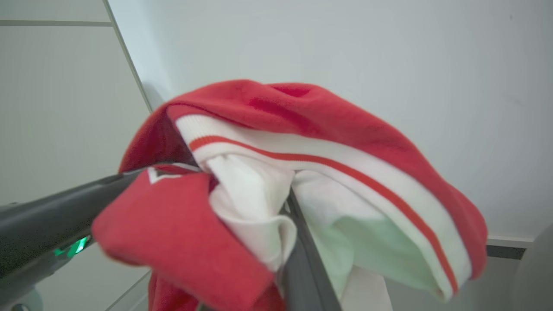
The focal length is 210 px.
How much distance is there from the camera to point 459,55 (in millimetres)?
419

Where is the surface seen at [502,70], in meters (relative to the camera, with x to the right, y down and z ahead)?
(0.458, -0.203, 0.394)

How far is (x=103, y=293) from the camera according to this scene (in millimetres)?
621

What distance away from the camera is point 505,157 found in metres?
0.455

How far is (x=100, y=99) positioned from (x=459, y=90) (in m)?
0.872

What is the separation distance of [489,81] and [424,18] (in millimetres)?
189

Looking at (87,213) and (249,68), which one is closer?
(87,213)

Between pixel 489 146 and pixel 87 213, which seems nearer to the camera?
pixel 87 213

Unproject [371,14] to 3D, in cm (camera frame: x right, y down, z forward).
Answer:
(21.8, -35.6, 46.3)

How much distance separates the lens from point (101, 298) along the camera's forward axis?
2.015 feet

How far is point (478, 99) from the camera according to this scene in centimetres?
43.5

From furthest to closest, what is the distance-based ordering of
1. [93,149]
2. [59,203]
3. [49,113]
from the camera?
[93,149]
[49,113]
[59,203]

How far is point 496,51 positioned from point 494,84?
65mm

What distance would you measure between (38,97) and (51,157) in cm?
12.7

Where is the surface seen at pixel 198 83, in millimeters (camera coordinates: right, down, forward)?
(-294, -345, 818)

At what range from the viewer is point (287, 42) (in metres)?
0.584

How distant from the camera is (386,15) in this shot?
450 millimetres

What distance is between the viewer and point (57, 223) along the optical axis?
73 millimetres

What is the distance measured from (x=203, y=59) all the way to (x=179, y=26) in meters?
0.138

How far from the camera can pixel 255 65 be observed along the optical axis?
0.667 meters

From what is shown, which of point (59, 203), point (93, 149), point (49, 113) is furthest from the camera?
point (93, 149)

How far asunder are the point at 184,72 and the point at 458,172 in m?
0.962

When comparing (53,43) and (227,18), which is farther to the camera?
(227,18)
